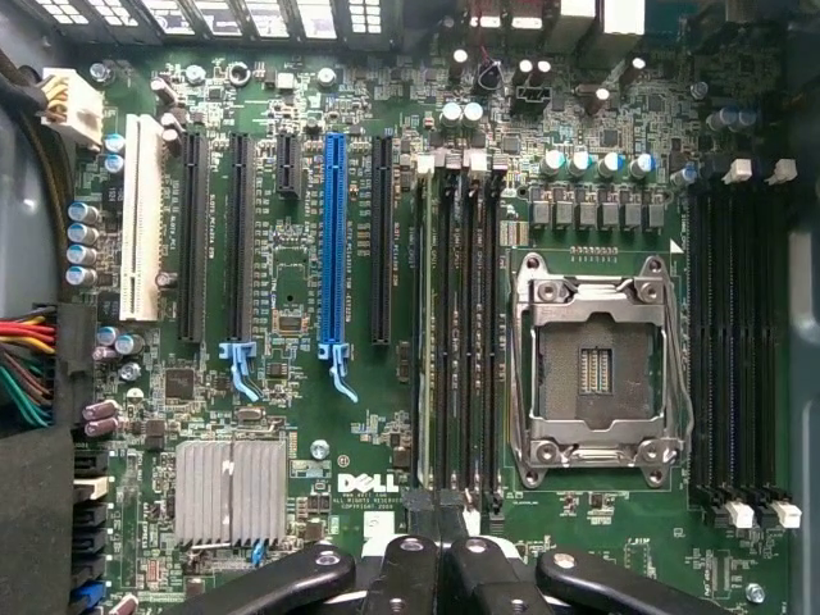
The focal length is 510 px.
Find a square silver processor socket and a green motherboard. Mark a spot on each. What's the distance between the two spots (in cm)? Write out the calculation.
Square silver processor socket: pixel (596, 373), depth ≈ 22.5 cm
Green motherboard: pixel (322, 410), depth ≈ 22.2 cm
Offset in the image plane ≈ 12.3 cm
Depth offset = 22.5 - 22.2 = 0.3 cm
Straight-line distance = √(offset in the image plane² + depth offset²) = √(12.3² + 0.3²) = 12.3 cm
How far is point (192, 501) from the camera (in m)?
0.210
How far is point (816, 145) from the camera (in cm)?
21.8
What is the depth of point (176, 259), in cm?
22.3
